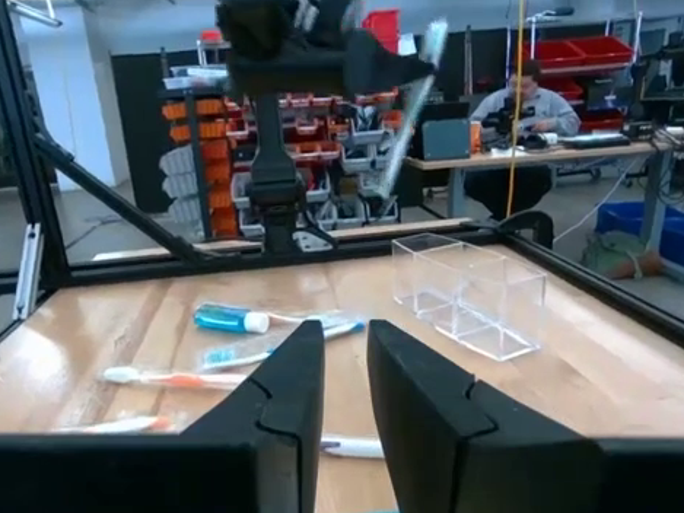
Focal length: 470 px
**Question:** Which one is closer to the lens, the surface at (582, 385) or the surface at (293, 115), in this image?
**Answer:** the surface at (582, 385)

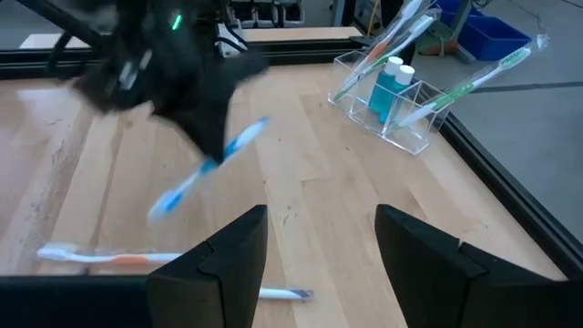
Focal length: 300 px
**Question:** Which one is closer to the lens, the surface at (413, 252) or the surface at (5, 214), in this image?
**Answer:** the surface at (413, 252)

